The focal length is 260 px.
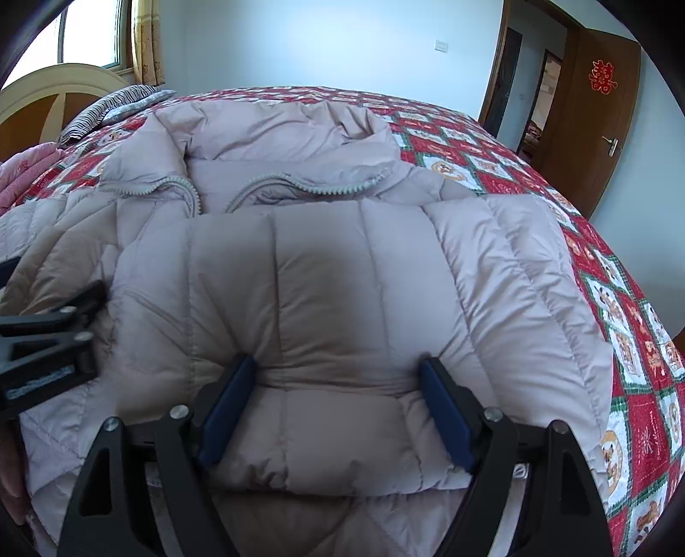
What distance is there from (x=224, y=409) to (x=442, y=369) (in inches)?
3.18

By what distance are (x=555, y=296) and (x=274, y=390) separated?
5.56 inches

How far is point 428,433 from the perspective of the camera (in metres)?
0.083

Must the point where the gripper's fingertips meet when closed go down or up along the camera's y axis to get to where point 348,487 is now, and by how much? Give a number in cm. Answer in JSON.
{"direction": "down", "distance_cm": 3.1}

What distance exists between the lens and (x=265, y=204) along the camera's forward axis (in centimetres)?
17.2

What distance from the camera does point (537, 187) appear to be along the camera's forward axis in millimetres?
345

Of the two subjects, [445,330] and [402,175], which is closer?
[445,330]

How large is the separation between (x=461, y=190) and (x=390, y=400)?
0.613 ft

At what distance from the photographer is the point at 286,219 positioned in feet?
0.436

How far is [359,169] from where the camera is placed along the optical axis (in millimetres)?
164

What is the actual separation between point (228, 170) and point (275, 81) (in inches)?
80.34

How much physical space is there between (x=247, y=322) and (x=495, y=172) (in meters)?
0.436

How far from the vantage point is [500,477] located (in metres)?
0.042

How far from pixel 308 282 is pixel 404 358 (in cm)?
5.2

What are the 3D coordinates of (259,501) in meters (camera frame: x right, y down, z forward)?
(-0.028, 0.078, 0.072)

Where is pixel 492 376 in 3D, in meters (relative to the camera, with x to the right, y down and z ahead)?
(0.066, 0.035, 0.091)

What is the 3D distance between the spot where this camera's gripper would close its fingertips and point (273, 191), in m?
0.124

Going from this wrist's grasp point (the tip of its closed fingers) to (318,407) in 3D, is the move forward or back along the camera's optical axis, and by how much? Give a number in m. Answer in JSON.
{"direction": "back", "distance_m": 0.037}

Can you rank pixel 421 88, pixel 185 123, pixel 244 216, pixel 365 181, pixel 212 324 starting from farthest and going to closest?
pixel 421 88, pixel 185 123, pixel 365 181, pixel 244 216, pixel 212 324

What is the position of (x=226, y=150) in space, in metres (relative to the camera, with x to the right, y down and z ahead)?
(-0.116, -0.151, 0.229)

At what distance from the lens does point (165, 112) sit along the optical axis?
18.0 cm

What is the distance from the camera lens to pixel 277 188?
0.557 ft

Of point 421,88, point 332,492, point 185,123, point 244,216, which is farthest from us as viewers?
point 421,88

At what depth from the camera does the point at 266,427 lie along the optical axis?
83 mm

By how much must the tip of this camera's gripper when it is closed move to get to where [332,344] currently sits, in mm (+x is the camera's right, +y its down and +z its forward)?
(-2, -16, -27)

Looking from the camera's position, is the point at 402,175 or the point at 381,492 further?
the point at 402,175
